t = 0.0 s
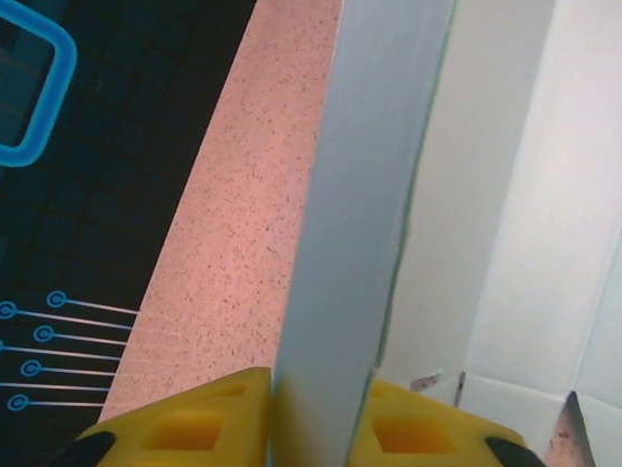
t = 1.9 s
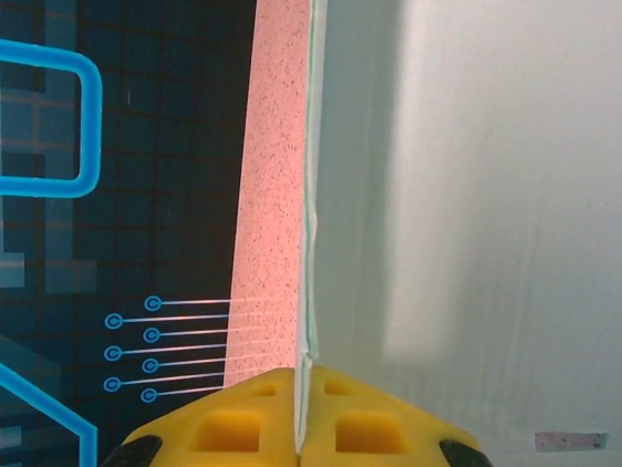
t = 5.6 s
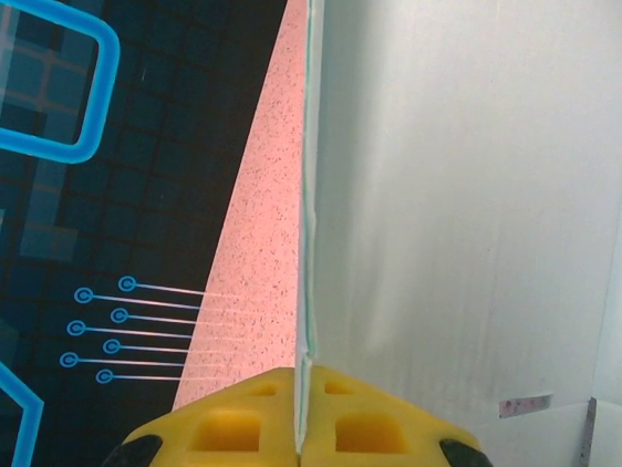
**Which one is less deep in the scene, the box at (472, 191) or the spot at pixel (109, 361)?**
the box at (472, 191)

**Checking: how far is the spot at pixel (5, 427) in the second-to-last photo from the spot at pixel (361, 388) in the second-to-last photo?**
about 19.6 inches

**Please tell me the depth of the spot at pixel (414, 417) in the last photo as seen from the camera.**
about 2.7 inches

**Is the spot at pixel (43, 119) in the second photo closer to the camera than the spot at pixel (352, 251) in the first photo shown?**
no

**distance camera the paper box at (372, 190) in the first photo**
about 2.3 inches

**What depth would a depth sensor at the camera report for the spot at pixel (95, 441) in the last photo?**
about 18.9 inches

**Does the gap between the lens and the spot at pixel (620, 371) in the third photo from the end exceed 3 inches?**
yes

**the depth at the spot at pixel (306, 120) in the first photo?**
about 13.8 inches

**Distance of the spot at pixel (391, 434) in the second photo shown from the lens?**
about 2.7 inches

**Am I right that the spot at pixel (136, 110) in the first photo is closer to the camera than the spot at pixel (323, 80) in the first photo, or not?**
no

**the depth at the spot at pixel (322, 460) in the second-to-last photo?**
about 2.3 inches

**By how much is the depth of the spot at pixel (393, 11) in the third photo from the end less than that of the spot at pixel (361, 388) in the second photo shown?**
0.9 inches

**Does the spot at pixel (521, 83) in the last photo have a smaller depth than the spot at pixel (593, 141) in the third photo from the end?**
yes

